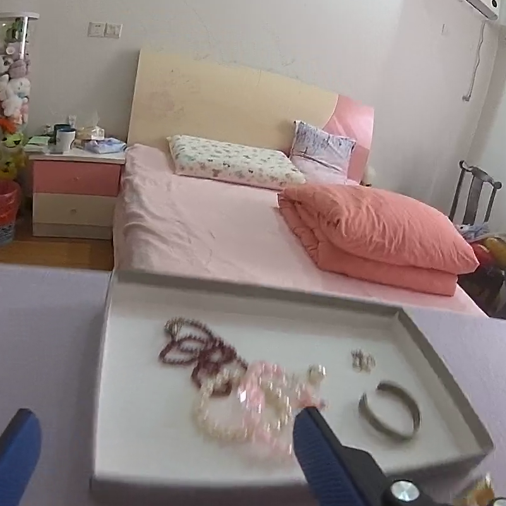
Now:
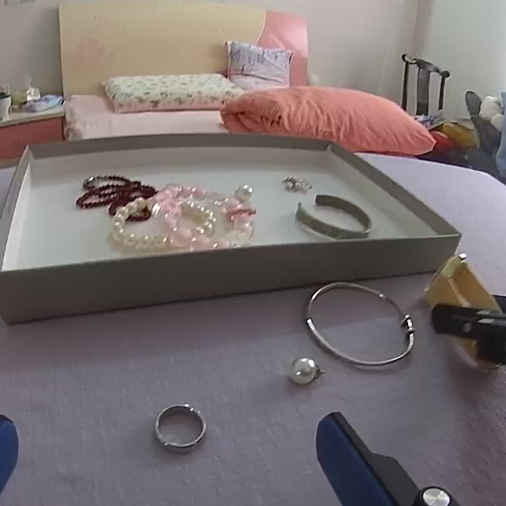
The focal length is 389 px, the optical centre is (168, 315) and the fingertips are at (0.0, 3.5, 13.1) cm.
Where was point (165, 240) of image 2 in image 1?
[246, 436]
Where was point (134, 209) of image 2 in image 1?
[218, 384]
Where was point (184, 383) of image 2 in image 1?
out of view
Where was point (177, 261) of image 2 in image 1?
[264, 488]
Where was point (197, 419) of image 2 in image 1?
out of view
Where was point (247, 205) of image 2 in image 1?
[319, 394]
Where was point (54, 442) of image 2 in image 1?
out of view
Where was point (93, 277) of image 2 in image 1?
[187, 493]
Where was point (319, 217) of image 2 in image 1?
[379, 414]
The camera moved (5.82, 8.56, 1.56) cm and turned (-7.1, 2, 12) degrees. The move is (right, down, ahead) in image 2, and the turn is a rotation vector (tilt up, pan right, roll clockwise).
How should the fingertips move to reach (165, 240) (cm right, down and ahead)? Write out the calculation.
In image 1: (246, 436)
Lens distortion: small
Corrected for the turn = (246, 436) rotated by (7.1, -2, -12) degrees = (248, 368)
Parallax in y = 368 - 240 = 128 px
Pixels from centre = 368 - 315 = 53 px
Depth = (focal length · move down - pixels from centre · move ahead) / parallax = (389 · 8.56 - 53 · 1.56) / 128 = (3329.84 - 82.68) / 128 = 3247.16 / 128 = 25.4 cm
Right of the camera = (x - centre x) · depth / focal length = (165 - 168) · 25.4 / 389 = -0.2 cm
Down from the camera = (y - centre y) · depth / focal length = (240 - 315) · 25.4 / 389 = -4.9 cm
Offset = (right, down, depth) - fingertips = (-0.2, -4.9, 25.4) - (0.0, 3.5, 13.1) = (-0.2, -8.4, 12.3) cm
Between the fingers? no
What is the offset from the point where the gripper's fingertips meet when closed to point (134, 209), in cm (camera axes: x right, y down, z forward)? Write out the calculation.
In image 1: (218, 384)
Lens distortion: small
Corrected for the turn = (218, 384) rotated by (7.1, -2, -12) degrees = (212, 325)
Parallax in y = 325 - 209 = 116 px
Pixels from centre = 325 - 315 = 10 px
Depth = (focal length · move down - pixels from centre · move ahead) / parallax = (389 · 8.56 - 10 · 1.56) / 116 = (3329.84 - 15.6) / 116 = 3314.24 / 116 = 28.6 cm
Right of the camera ≈ -2.6 cm
Down from the camera ≈ -8.0 cm
Offset = (right, down, depth) - fingertips = (-2.6, -8.0, 28.6) - (0.0, 3.5, 13.1) = (-2.6, -11.5, 15.5) cm
Between the fingers? no
